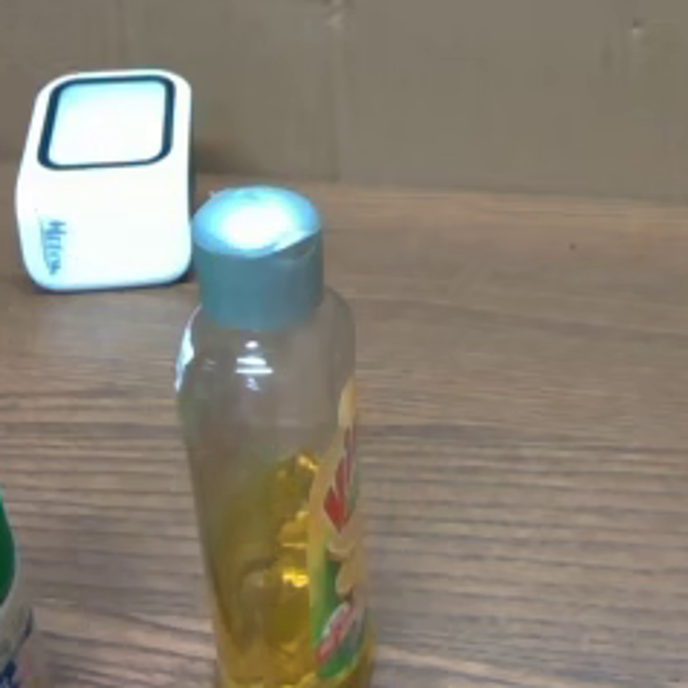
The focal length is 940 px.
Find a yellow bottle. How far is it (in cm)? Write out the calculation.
Pixel: (264, 354)
Opposite edges: (191, 472), (356, 462)
Apparent span = √((356 − 191)² + (472 − 462)²) = 165 px
Real span ≈ 4.2 cm
Depth = focal length × real span / apparent span = 940 × 4.2 / 165 = 23.9 cm
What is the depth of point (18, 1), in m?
0.645
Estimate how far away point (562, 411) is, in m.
0.421
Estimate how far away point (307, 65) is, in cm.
62.8
